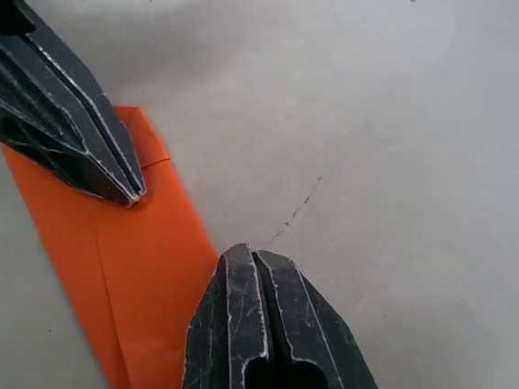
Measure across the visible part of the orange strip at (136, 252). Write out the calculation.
Actual span ≈ 4.3 cm
Edge pixels: (63, 286), (200, 223)
Span in the image = sqrt((200 - 63)^2 + (286 - 223)^2) = 151 px
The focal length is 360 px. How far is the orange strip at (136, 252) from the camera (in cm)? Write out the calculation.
Depth = focal length * actual span / span in the image = 360 * 4.3 / 151 = 10.3 cm
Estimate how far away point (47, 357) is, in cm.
8.9
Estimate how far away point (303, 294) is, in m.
0.07
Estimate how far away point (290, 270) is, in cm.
7.8
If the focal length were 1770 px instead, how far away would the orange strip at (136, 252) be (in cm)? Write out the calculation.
Depth = focal length * actual span / span in the image = 1770 * 4.3 / 151 = 50.4 cm
